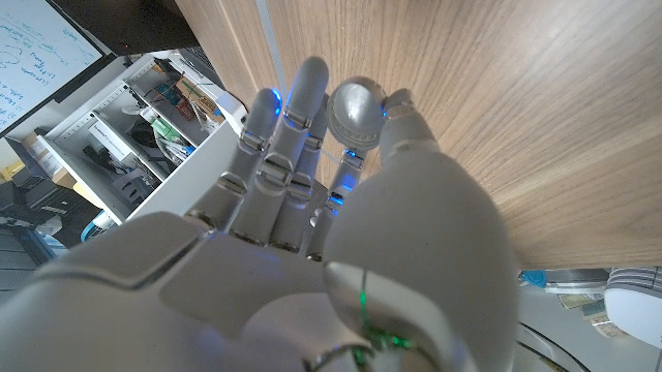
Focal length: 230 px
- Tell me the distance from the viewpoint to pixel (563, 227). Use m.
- From where the picture was taken, pixel (563, 227) is about 0.232m away.
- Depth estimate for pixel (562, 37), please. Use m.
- Pixel (562, 37) sits 0.133m from the camera.
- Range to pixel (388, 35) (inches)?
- Pixel (388, 35) is at a depth of 8.0in.
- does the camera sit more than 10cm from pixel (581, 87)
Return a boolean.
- True
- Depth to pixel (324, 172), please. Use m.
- Looking through the camera, pixel (324, 172) is about 0.613m away.
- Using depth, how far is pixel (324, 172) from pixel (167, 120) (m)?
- In the real scene, pixel (324, 172) and pixel (167, 120) are separated by 1.640m, point to point.
